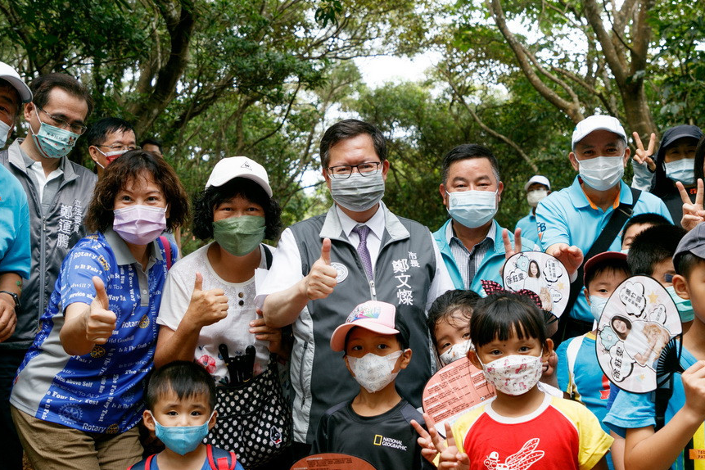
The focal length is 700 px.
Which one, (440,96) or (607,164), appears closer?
(607,164)

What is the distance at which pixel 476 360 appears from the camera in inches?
109

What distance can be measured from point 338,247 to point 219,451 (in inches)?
42.7

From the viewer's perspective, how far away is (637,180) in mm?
4906

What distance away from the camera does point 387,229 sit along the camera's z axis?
3.45 meters

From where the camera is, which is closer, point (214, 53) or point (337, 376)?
point (337, 376)

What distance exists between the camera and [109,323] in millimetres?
2768

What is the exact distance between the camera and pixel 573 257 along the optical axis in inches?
135

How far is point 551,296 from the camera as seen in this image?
3193 millimetres

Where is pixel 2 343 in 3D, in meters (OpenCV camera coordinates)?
(-1.83, 0.57, 3.65)

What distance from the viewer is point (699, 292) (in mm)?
2269

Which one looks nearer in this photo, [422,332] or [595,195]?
[422,332]

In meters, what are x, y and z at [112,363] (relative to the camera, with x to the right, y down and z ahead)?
(-1.09, 0.58, 3.16)

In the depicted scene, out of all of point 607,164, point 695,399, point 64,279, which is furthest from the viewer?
point 607,164

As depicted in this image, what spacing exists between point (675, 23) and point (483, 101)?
10681 mm

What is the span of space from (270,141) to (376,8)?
523 centimetres

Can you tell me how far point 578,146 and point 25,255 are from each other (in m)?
3.00

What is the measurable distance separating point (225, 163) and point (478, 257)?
1.47 meters

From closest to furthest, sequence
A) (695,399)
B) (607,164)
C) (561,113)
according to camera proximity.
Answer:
(695,399) → (607,164) → (561,113)

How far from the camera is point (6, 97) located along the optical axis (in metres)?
3.24

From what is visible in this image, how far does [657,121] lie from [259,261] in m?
6.47

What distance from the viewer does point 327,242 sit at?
3014 mm

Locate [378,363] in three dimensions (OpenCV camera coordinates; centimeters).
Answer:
(11, 53, 285)
